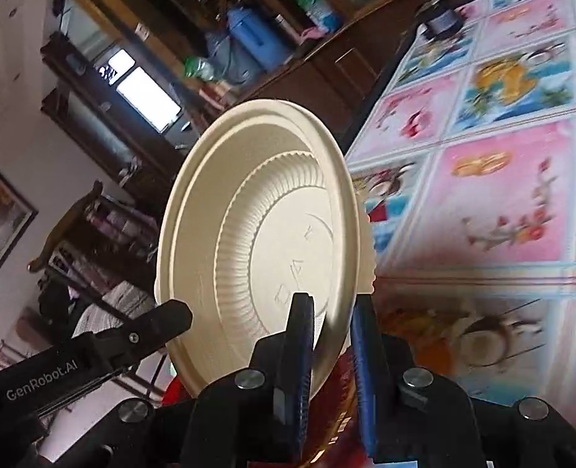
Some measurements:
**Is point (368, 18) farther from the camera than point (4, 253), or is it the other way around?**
Point (4, 253)

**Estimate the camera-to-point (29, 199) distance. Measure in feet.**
Approx. 13.1 feet

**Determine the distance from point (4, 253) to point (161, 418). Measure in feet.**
Approx. 16.7 feet

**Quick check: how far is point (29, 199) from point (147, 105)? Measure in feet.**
Approx. 6.4 feet

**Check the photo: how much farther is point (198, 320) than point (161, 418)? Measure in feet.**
Approx. 0.5 feet

